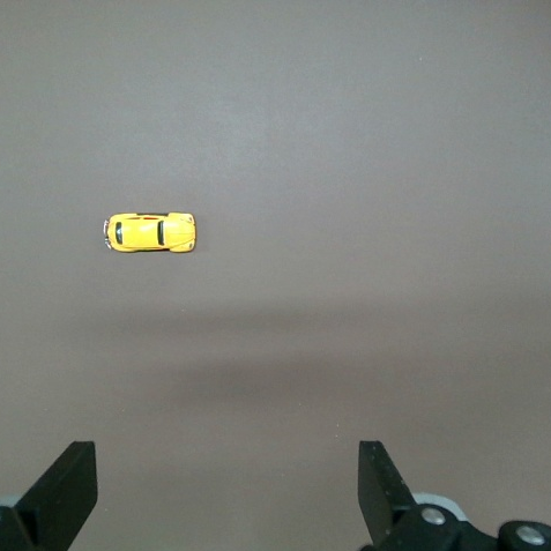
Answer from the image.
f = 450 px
Input: The car: lateral and vertical shift needed to align the TCP (centimeters)? Leave out the unit. Use signs: + is left and up.
Output: 11.6, 9.0
Input: Report the depth value at the car. In centimeters, please. Leave out the unit.
Output: 53.1
